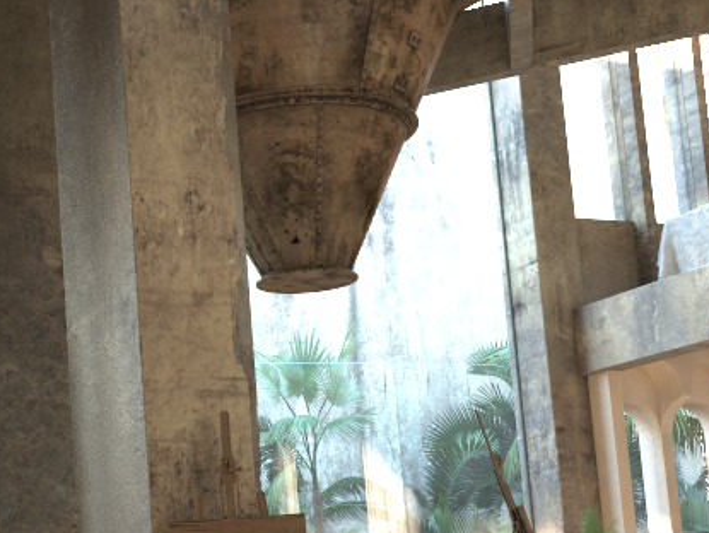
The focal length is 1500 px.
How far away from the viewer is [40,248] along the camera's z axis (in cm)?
1150

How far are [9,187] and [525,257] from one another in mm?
6613

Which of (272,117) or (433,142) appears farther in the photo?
(433,142)

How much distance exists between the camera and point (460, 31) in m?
14.0

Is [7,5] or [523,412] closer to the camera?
[7,5]

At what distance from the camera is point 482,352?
56768 millimetres

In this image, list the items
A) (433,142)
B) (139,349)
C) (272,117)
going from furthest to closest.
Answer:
1. (433,142)
2. (272,117)
3. (139,349)

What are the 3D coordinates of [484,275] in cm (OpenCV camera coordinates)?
(509, 42, 6016)

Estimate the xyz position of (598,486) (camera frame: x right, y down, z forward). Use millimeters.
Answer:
(2561, 2317, 15879)

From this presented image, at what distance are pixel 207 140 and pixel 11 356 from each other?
3.56 m

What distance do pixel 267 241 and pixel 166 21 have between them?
3562 mm

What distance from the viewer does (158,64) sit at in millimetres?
8349

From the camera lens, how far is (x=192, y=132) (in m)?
8.36

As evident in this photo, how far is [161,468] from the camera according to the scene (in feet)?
25.5

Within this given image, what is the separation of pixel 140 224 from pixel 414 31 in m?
4.40

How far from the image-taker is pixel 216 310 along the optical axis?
8165 millimetres

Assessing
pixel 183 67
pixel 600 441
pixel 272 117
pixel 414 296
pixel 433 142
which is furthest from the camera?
pixel 433 142

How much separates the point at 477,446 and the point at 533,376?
41633mm

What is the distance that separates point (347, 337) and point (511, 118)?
125ft

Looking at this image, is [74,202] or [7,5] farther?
[7,5]

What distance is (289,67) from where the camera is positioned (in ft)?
37.4

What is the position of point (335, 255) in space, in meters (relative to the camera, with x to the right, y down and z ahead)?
(-0.15, -0.08, 11.83)

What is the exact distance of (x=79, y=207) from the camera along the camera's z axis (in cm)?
874
